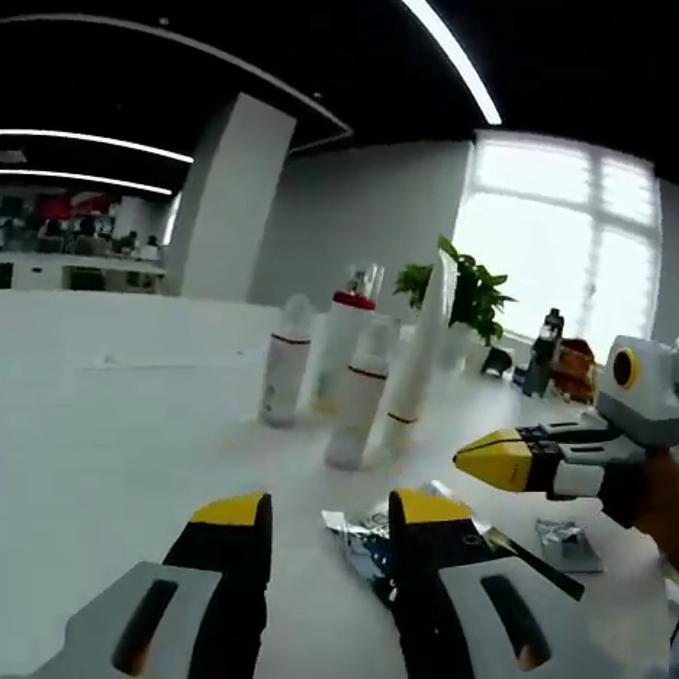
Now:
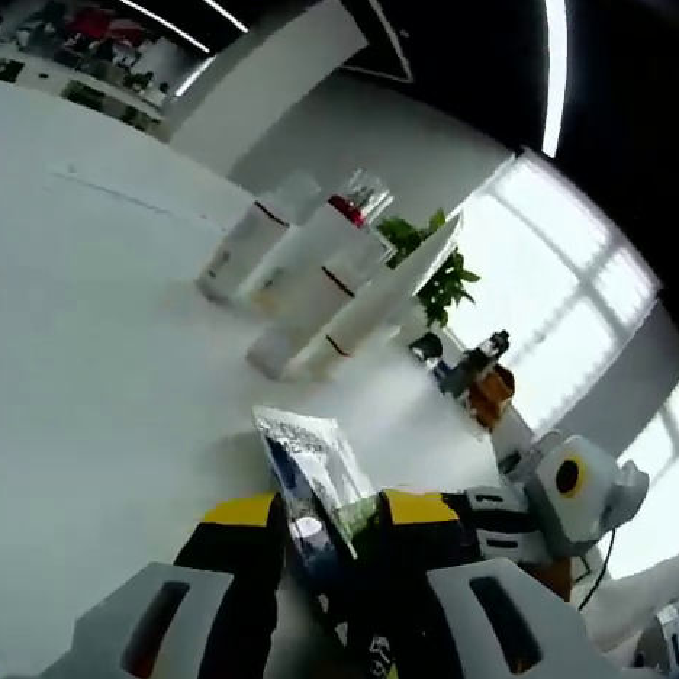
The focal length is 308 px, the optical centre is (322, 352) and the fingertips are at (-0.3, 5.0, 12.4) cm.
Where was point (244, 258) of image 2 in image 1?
[287, 385]
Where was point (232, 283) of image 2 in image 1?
[287, 407]
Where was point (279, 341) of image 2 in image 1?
[342, 442]
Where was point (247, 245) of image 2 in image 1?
[284, 373]
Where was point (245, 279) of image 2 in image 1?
[298, 396]
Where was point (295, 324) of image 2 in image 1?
[347, 424]
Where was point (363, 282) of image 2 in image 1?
[388, 362]
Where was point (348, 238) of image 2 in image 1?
[365, 323]
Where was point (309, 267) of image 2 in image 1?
[341, 369]
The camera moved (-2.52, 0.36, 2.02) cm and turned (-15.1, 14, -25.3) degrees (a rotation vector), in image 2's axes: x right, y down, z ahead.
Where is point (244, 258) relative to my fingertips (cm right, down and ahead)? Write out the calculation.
In image 1: (287, 385)
Lens distortion: too large to triangulate
Depth: about 22.6 cm
Right of the camera: about -6.1 cm
Down from the camera: about -7.3 cm
Offset = (right, down, depth) - fingertips = (-6.1, -7.3, 22.6) - (-0.3, 5.0, 12.4) = (-5.8, -12.3, 10.2) cm
Between the fingers? no
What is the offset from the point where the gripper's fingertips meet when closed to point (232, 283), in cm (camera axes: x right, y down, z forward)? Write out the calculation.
In image 1: (287, 407)
Lens distortion: too large to triangulate
Depth: about 23.7 cm
Right of the camera: about -7.3 cm
Down from the camera: about -5.6 cm
Offset = (right, down, depth) - fingertips = (-7.3, -5.6, 23.7) - (-0.3, 5.0, 12.4) = (-7.0, -10.6, 11.3) cm
Between the fingers? no
